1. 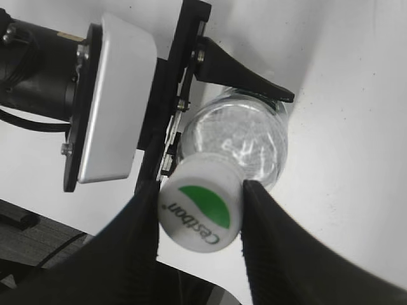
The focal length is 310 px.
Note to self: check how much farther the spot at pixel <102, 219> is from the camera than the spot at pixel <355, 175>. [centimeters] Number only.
8.8

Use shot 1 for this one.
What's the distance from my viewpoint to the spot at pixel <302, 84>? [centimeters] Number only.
24.8

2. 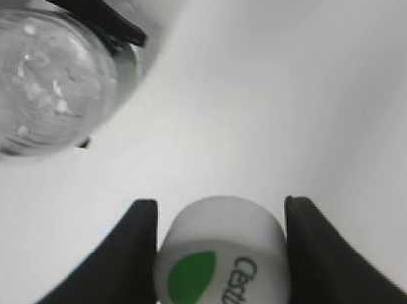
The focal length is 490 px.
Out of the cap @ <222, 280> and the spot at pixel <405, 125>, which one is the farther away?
spot at pixel <405, 125>

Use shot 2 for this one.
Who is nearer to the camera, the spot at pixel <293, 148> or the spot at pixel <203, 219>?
spot at pixel <203, 219>

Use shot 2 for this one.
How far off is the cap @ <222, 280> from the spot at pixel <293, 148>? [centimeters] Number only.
19.5

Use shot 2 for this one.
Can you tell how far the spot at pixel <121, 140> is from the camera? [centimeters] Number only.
29.3

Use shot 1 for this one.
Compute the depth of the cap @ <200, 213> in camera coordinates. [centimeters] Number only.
10.5

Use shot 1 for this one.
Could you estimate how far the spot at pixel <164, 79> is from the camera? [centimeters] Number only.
18.8

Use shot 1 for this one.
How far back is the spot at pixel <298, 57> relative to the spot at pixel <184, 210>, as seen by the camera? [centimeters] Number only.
13.6

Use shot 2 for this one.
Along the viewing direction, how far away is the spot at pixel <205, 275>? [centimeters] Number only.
10.5

